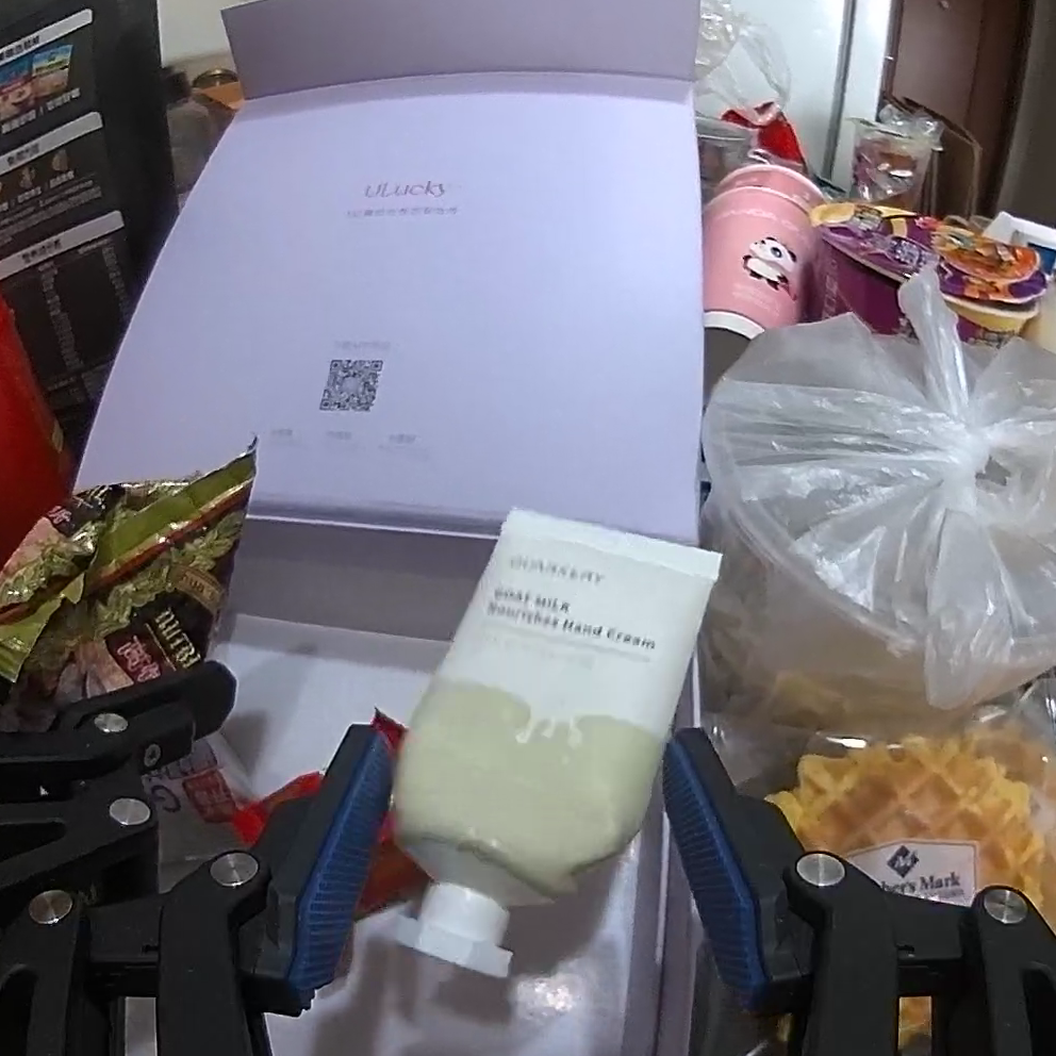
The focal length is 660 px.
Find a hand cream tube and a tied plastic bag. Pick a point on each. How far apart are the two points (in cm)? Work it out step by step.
Hand cream tube: at (563, 682), depth ~ 11.9 cm
Tied plastic bag: at (936, 501), depth ~ 14.2 cm
Offset in the image plane ~ 10.4 cm
Depth offset = 14.2 - 11.9 = 2.3 cm
Straight-line distance = sqrt(offset in the image plane**2 + depth offset**2) = sqrt(10.4**2 + 2.3**2) = 10.7 cm
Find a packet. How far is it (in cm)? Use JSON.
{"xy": [946, 799], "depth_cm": 13.3}
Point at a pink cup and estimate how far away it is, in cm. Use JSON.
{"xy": [755, 257], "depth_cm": 30.0}
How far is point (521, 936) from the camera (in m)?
0.162
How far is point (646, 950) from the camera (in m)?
0.146
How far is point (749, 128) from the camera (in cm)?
46.1
